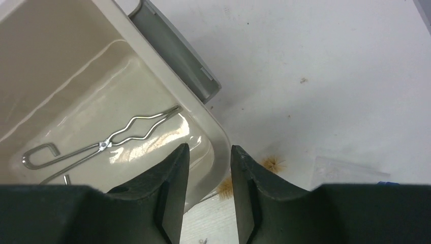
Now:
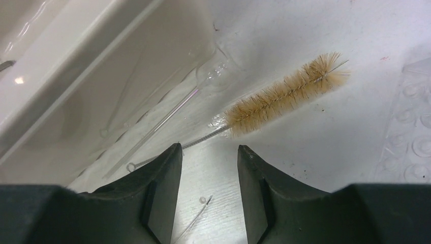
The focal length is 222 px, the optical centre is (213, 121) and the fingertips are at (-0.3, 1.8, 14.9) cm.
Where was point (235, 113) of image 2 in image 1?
[221, 186]
